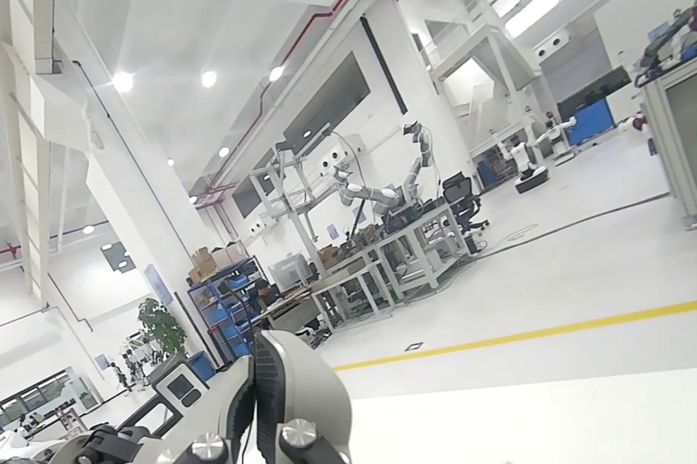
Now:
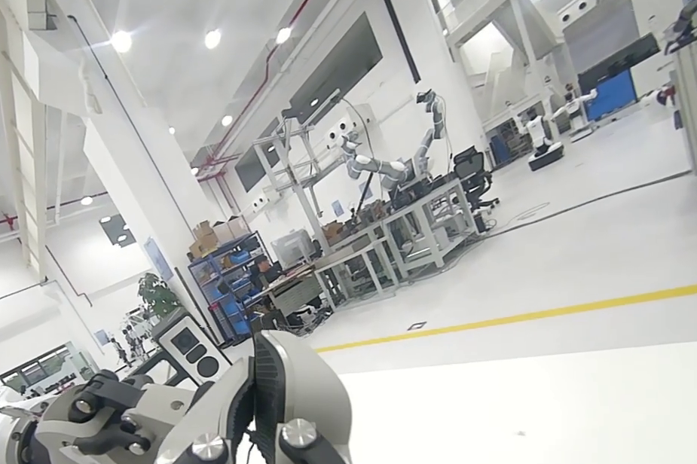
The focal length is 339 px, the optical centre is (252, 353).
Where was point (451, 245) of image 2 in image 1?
[444, 266]
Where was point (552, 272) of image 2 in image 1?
[544, 291]
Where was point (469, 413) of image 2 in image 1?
[460, 441]
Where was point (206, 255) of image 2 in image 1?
[205, 280]
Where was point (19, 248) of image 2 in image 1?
[21, 276]
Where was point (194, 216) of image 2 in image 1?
[192, 243]
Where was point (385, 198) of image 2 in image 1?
[378, 222]
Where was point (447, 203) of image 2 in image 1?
[439, 226]
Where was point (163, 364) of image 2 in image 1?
[160, 406]
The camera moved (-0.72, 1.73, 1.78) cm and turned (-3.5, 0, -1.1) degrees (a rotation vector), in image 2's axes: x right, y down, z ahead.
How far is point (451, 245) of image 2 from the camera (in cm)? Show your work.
In image 1: (444, 266)
Lens distortion: small
Without the rotation = (444, 266) rotated by (3.5, 0, 1.1) degrees = (449, 247)
Disparity in x = 449 - 451 = -2 px, too small to triangulate
Estimated depth ≈ 354.0 cm
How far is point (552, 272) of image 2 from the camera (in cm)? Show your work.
In image 1: (544, 291)
Lens distortion: small
Without the rotation = (544, 291) rotated by (3.5, 0, 1.1) degrees = (549, 275)
Disparity in x = 549 - 552 = -3 px, too small to triangulate
Estimated depth ≈ 226.2 cm
